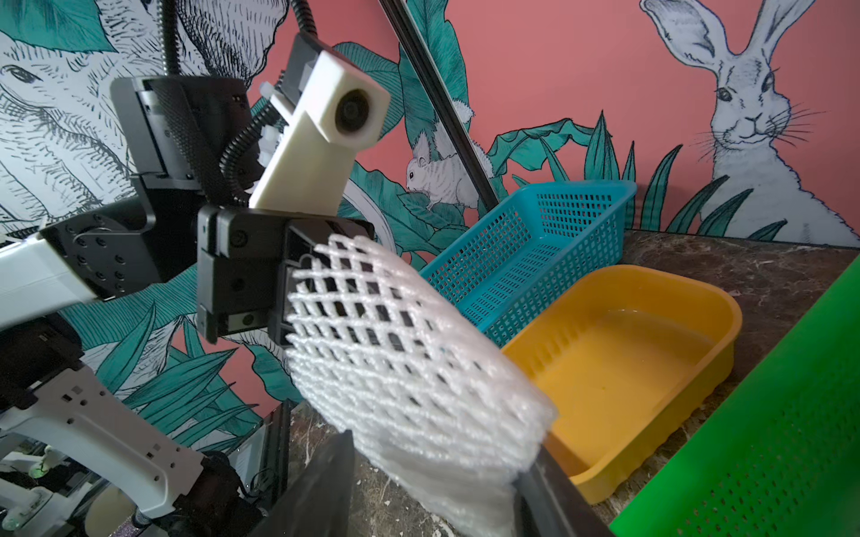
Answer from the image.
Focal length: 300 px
What is the up/down distance the TCP must travel in the tool frame to align with the green basket seen at (763, 474) (m)?

Down 0.098 meters.

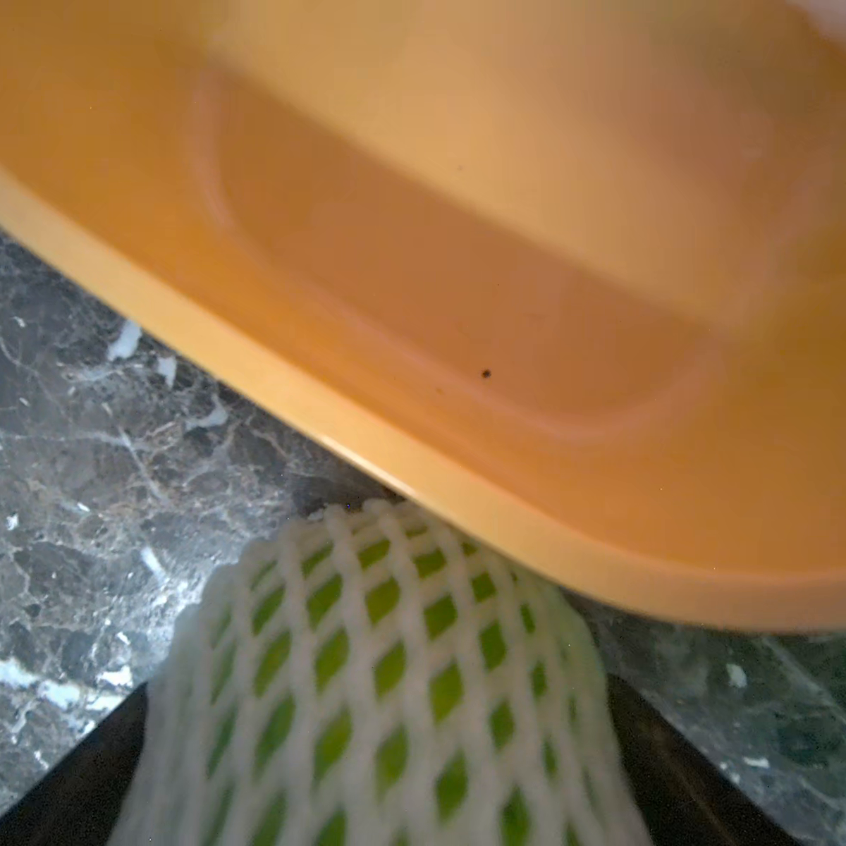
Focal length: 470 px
What is the up/down distance the TCP must travel in the tool frame to align with the orange tub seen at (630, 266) (m)?

Up 0.072 meters.

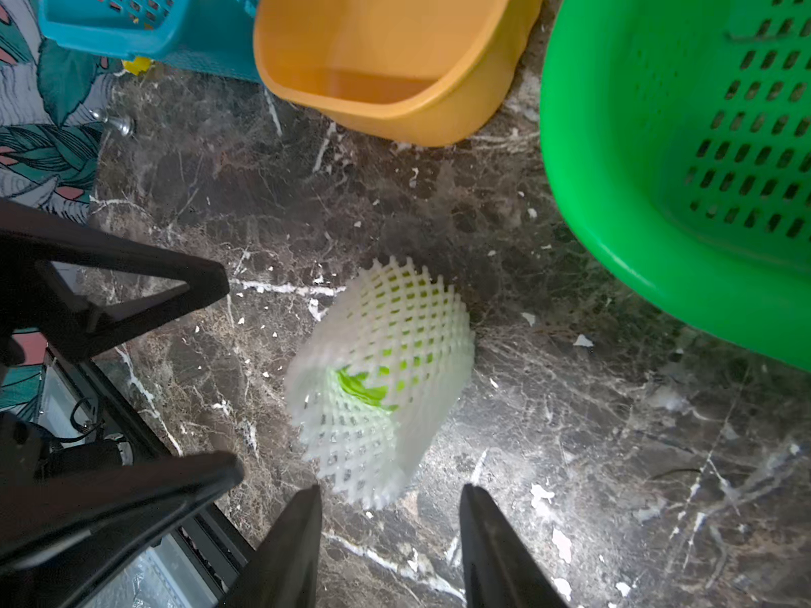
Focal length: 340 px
What is the up/down distance the TCP must travel in the tool frame to align with the orange tub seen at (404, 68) (m)?

Up 0.122 meters.

